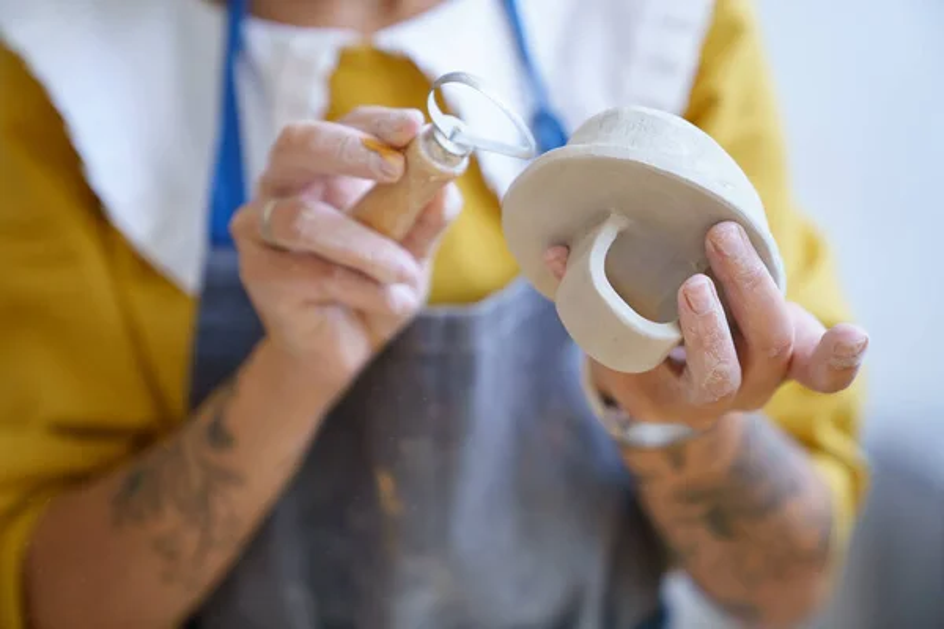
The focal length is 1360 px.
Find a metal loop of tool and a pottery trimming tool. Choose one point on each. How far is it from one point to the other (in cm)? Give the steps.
Metal loop of tool: at (460, 129), depth ~ 49.4 cm
Pottery trimming tool: at (438, 161), depth ~ 50.2 cm
Difference across the image ~ 1.3 cm
Depth difference = 50.2 - 49.4 = 0.8 cm
Distance = sqrt(difference across the image**2 + depth difference**2) = sqrt(1.3**2 + 0.8**2) = 1.5 cm
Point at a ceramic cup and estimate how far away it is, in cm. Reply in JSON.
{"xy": [628, 227], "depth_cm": 47.4}
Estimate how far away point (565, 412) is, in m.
0.714
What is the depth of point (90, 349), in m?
0.678
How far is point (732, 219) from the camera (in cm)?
45.3
